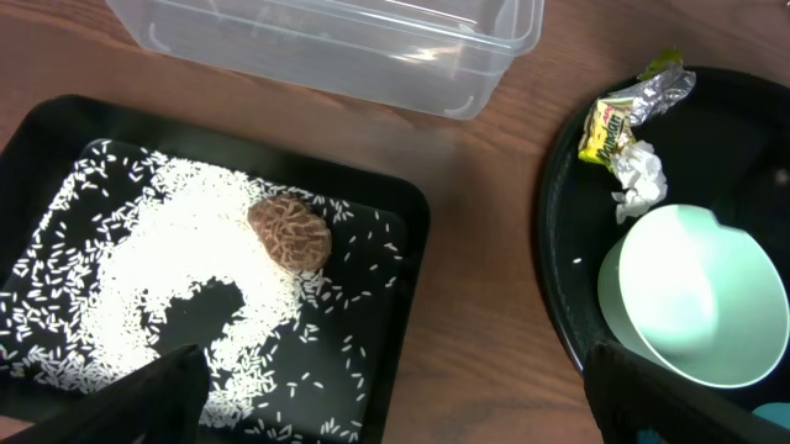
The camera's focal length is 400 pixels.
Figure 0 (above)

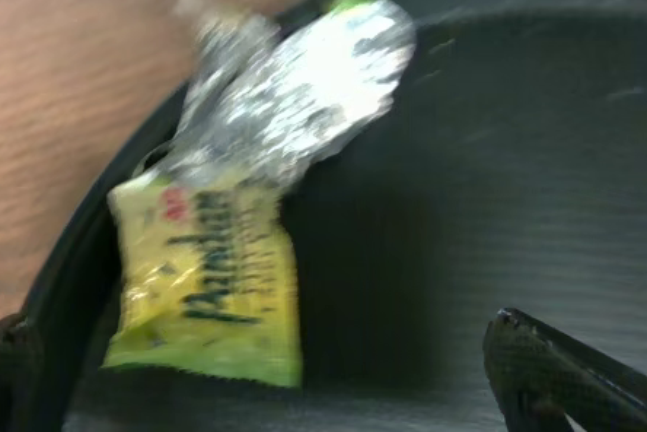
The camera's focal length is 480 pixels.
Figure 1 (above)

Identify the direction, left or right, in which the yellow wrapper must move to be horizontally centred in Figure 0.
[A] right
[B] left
B
